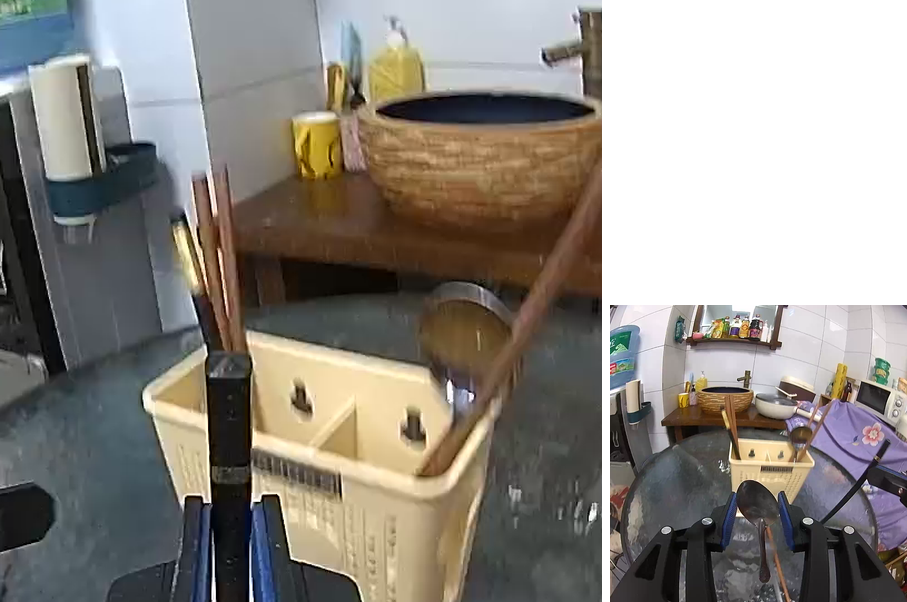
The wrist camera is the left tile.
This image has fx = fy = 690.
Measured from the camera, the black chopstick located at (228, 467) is 0.11 metres away.
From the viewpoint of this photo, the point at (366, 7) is 1.24 metres away.
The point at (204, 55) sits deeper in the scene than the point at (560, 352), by 0.41 metres.
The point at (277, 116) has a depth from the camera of 1.21 metres.
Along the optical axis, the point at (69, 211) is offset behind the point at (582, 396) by 0.40 metres.
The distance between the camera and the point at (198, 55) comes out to 1.01 metres.
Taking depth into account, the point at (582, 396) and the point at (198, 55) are 0.76 metres apart.
